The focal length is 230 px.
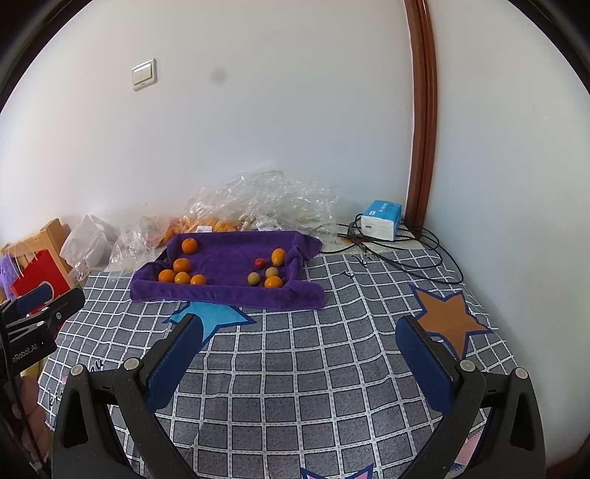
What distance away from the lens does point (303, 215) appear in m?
0.61

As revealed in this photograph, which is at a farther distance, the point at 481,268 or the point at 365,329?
the point at 481,268

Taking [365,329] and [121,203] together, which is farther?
[121,203]

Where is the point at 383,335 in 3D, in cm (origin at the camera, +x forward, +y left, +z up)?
(30.5, -12.3, -12.5)

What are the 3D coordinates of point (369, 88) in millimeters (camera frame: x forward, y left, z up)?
(493, -193, 452)

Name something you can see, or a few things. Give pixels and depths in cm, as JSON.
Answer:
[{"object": "purple towel", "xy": [228, 294], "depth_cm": 37.6}]

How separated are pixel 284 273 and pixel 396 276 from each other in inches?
9.02

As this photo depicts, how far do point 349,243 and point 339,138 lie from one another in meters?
0.30

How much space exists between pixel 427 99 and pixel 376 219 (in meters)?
0.40

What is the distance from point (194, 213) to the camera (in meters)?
0.60

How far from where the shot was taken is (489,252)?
1.211 feet

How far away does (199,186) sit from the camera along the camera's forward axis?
619 millimetres

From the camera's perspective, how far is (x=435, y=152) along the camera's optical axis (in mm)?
531

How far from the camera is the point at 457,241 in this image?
0.49 metres

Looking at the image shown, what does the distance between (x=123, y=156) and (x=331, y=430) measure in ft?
2.83

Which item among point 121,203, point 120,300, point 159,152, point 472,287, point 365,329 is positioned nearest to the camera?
point 365,329

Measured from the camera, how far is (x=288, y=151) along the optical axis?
1.935 feet

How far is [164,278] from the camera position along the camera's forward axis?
16.07 inches
